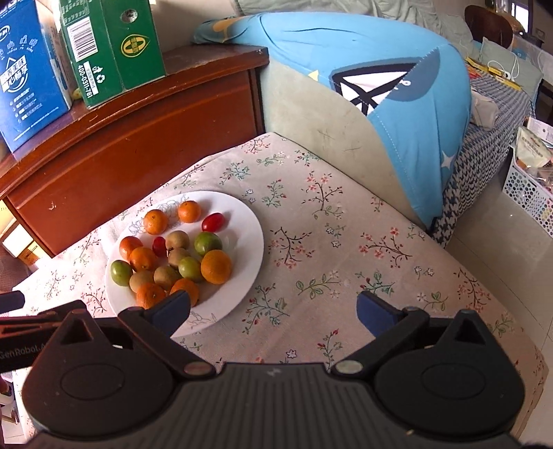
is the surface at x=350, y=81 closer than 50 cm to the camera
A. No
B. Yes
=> B.
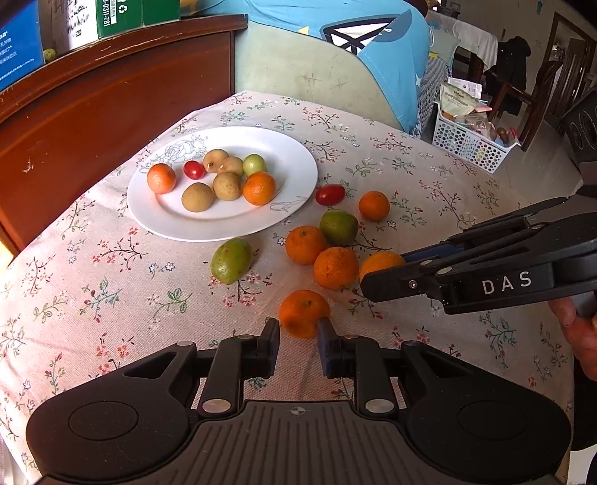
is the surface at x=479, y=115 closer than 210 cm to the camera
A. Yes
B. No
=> A.
